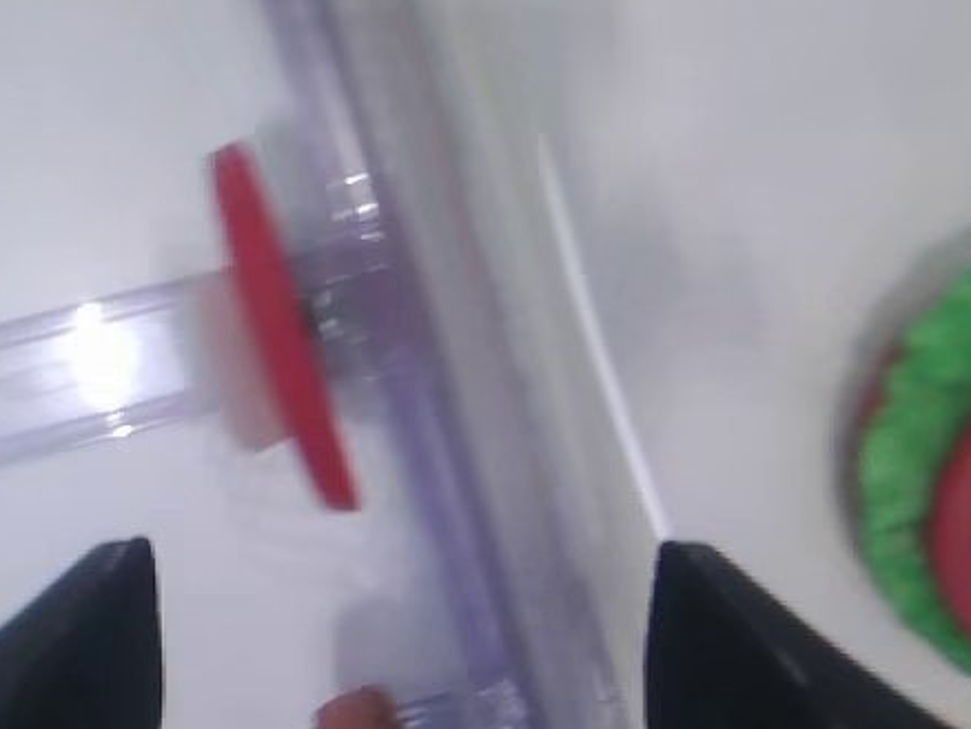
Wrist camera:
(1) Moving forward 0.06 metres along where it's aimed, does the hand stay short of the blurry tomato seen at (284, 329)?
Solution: Yes
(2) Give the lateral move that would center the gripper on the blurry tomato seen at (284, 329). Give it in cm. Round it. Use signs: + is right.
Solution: -2
